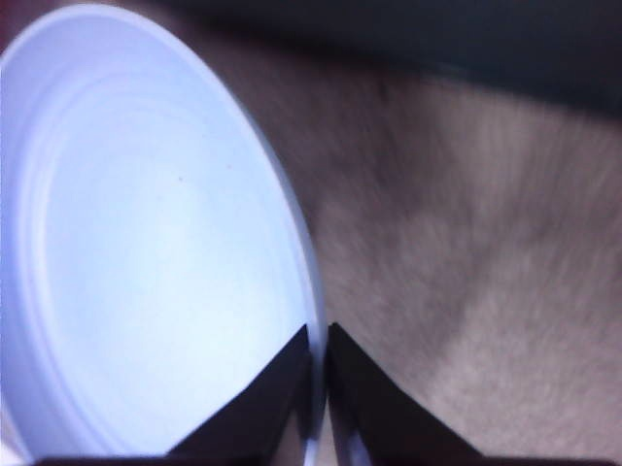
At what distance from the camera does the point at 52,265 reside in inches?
7.88

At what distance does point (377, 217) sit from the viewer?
16.9cm

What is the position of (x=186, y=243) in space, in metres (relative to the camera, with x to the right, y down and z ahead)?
(-0.044, 0.004, 0.145)

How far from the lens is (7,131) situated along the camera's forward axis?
0.584 feet

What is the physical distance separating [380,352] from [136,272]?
0.099 meters

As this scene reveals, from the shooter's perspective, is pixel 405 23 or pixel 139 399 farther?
pixel 139 399

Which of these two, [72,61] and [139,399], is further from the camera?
[139,399]

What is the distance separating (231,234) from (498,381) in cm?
10.7

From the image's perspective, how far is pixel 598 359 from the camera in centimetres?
14.4

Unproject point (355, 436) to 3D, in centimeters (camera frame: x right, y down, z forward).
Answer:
(0.6, 3.7, 7.8)

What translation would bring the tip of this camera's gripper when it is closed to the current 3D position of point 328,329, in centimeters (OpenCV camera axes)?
(0.2, -0.4, -0.8)

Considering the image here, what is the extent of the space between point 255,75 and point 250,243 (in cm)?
8.6

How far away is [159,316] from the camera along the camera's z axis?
0.161 m

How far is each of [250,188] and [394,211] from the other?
63mm

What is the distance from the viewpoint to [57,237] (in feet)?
0.637

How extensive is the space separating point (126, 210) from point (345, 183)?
83mm

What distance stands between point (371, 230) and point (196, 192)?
0.069m

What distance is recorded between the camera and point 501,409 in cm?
15.7

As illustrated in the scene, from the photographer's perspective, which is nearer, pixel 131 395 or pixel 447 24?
pixel 447 24

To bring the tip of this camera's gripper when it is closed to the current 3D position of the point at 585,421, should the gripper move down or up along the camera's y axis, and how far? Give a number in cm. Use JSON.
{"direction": "down", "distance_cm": 3.4}

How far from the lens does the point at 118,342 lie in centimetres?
18.1

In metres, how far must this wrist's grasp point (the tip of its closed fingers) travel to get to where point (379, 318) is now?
0.054

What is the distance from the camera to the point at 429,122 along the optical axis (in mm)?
158

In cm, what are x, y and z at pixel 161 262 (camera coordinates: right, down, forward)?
(-5.5, 1.1, 15.5)

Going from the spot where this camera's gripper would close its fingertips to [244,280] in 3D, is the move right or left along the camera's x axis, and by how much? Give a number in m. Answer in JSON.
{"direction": "left", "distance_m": 0.025}
